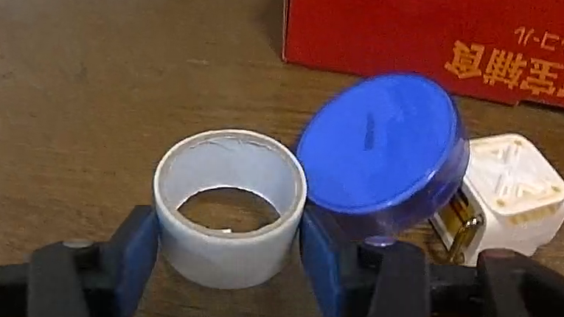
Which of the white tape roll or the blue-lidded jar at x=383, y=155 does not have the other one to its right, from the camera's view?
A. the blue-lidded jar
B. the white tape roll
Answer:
A. the blue-lidded jar
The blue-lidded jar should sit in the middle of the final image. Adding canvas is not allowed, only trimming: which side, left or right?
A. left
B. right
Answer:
A. left
